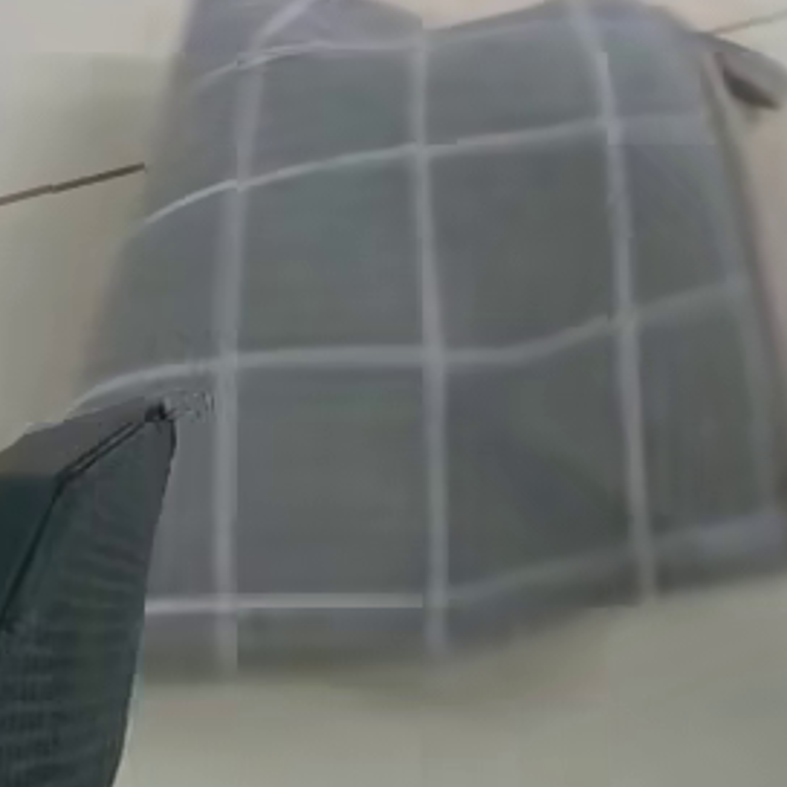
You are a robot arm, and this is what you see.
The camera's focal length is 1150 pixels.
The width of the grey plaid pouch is 11 centimeters.
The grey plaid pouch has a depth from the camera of 20 centimeters.
